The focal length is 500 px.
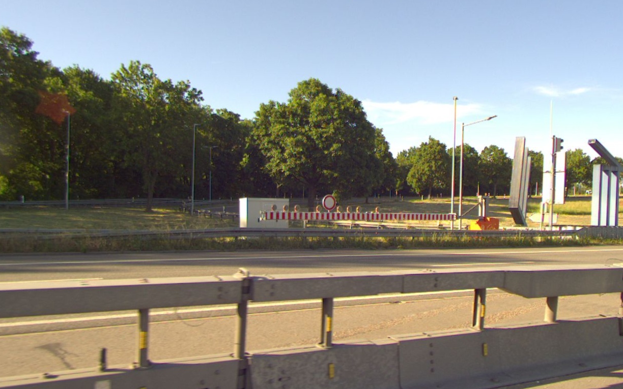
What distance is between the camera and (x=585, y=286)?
195 inches

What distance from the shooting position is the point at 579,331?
16.2 ft

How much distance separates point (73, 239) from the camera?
14.4 metres

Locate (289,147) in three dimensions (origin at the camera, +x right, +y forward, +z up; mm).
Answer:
(-1974, 46677, 4152)

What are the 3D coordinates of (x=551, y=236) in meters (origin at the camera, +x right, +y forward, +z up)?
(12.34, 25.57, -2.10)

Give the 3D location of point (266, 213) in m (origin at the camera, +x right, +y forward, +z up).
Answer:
(-1.65, 18.67, -0.70)

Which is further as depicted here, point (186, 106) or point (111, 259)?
point (186, 106)

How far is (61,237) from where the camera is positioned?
1433cm

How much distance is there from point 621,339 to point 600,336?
1.41 ft

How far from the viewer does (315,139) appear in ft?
154

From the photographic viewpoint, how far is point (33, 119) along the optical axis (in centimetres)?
5900

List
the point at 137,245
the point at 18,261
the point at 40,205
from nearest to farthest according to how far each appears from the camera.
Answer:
the point at 18,261
the point at 137,245
the point at 40,205

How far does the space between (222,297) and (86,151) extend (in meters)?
72.6

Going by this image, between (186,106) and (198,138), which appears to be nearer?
(198,138)

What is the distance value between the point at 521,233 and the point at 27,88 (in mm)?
44078

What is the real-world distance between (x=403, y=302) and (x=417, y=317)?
673 millimetres

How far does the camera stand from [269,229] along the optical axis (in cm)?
1848

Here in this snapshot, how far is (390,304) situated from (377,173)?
148 feet

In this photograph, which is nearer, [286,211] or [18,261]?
[18,261]

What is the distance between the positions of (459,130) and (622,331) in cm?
2255

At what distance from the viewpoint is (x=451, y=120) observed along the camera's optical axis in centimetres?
3262

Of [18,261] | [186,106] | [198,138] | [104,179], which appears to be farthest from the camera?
[104,179]

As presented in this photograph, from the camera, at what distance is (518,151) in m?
69.9
